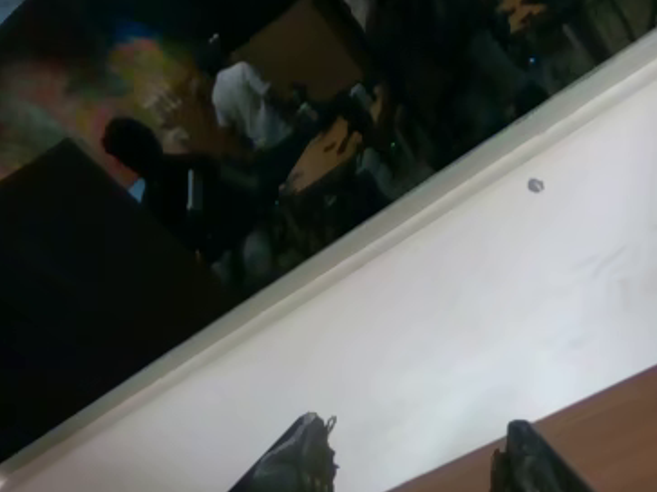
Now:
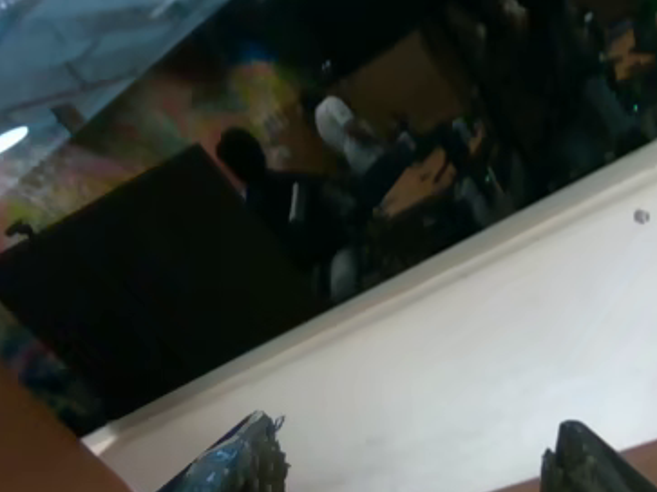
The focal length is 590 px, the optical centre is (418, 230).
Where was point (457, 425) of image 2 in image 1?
[374, 417]
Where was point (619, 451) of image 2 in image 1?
[539, 419]
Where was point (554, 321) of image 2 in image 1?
[460, 300]
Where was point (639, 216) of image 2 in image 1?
[534, 184]
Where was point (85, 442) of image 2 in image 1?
out of view
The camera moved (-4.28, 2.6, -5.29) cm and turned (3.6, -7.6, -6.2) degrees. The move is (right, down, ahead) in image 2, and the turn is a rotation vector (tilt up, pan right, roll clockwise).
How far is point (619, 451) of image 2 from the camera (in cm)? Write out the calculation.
Same point in image 1: (539, 419)
Lens distortion: small
Without the rotation = (539, 419) rotated by (-3.6, 7.6, 6.2) degrees = (602, 485)
Parallax in y = 485 − 451 = 34 px
Pixels from centre = 485 − 230 = 255 px
Depth = (focal length × move down − pixels from centre × move ahead) / parallax = (590 × 2.6 − 255 × (-5.29)) / 34 = (1534 − (-1348.95)) / 34 = 2882.95 / 34 = 84.8 cm
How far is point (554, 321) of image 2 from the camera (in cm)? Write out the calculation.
Same point in image 1: (460, 300)
Lens distortion: small
Without the rotation = (460, 300) rotated by (-3.6, 7.6, 6.2) degrees = (530, 348)
Parallax in y = 348 − 321 = 27 px
Pixels from centre = 348 − 230 = 118 px
Depth = (focal length × move down − pixels from centre × move ahead) / parallax = (590 × 2.6 − 118 × (-5.29)) / 27 = (1534 − (-624.22)) / 27 = 2158.22 / 27 = 79.9 cm
